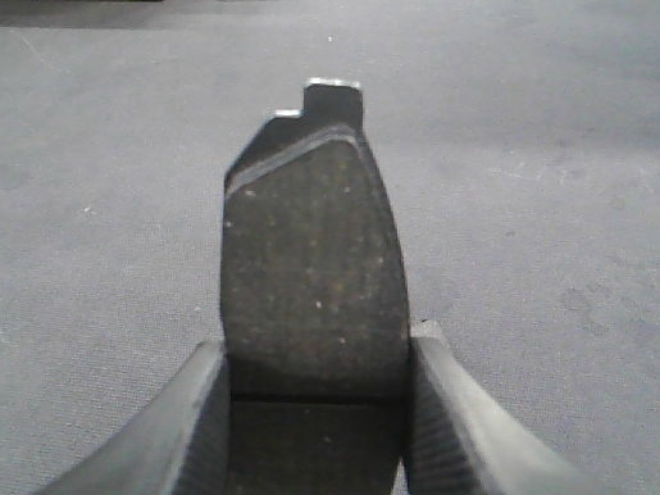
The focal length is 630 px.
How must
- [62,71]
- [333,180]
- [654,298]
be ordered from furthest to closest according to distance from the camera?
1. [62,71]
2. [654,298]
3. [333,180]

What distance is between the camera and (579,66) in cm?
73.4

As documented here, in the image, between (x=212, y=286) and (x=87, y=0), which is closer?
(x=212, y=286)

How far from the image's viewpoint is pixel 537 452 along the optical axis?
0.273 ft

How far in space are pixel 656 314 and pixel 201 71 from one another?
0.584 metres

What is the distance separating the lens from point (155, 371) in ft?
1.415

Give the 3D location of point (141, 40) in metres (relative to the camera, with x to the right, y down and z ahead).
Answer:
(-0.264, -0.291, 0.880)

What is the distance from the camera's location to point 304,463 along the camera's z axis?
0.119 metres

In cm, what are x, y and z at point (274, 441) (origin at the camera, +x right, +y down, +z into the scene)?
(-1.0, 3.6, 11.8)

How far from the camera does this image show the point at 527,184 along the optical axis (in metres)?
0.568

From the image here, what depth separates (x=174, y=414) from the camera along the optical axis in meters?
0.092

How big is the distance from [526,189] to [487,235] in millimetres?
76

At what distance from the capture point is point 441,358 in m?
0.113

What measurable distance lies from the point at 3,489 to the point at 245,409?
33.0 centimetres

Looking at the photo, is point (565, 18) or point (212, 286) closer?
point (212, 286)

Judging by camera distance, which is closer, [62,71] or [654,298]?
[654,298]

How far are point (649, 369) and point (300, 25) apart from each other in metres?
0.665

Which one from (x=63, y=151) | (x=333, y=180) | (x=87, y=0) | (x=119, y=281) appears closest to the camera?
(x=333, y=180)

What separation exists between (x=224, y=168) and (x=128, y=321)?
0.196 meters

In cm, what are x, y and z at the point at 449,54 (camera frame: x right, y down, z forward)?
(14.8, -24.0, 78.5)

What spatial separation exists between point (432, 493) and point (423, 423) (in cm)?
1.1

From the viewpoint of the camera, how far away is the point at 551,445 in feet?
1.233

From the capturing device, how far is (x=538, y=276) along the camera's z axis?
18.78 inches
